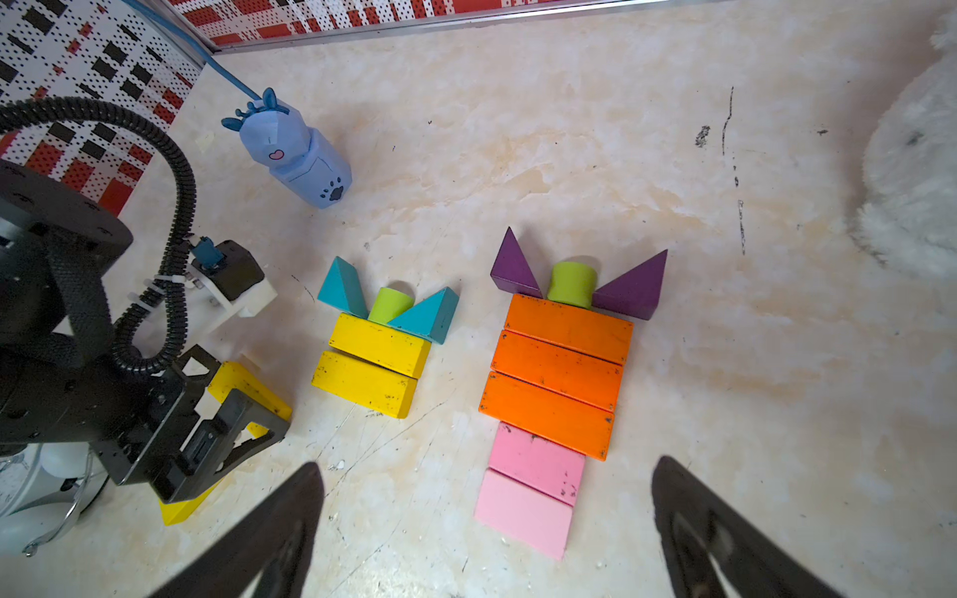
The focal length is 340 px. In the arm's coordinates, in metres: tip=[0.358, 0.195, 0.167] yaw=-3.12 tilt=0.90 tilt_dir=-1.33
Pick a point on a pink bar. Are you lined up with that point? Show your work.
Pink bar: pixel (536, 462)
Spot straight below the gripper: (538, 467)
Offset right in the image ≈ -0.002 m
Offset up in the image ≈ 0.002 m
Image right, in the arm's axes = (cos(yaw), sin(yaw)) = (cos(-3.12), sin(-3.12)) = (-1.000, -0.022)
Image up, in the arm's axes = (-sin(yaw), cos(yaw)) = (0.022, -1.000)
Move = offset right × image right + offset up × image up = -0.002 × (-1.000, -0.022) + 0.002 × (0.022, -1.000) = (0.002, -0.002) m
Target = tip + move = (0.358, 0.195) + (0.002, -0.002) = (0.360, 0.193) m
Distance to move = √(0.002² + (-0.002)²) = 0.003 m
Lined up (within 0.02 m)? 0.003 < 0.02, so yes
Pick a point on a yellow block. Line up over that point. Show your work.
Yellow block: pixel (357, 380)
Spot straight below the gripper: (538, 467)
Offset right in the image ≈ -0.146 m
Offset up in the image ≈ 0.057 m
Image right, in the arm's axes = (cos(yaw), sin(yaw)) = (cos(-3.12), sin(-3.12)) = (-1.000, -0.022)
Image up, in the arm's axes = (-sin(yaw), cos(yaw)) = (0.022, -1.000)
Move = offset right × image right + offset up × image up = -0.146 × (-1.000, -0.022) + 0.057 × (0.022, -1.000) = (0.147, -0.054) m
Target = tip + move = (0.358, 0.195) + (0.147, -0.054) = (0.505, 0.141) m
Distance to move = √(0.147² + (-0.054)²) = 0.157 m
Lined up before moving (within 0.02 m)? 0.157 ≥ 0.02, so no
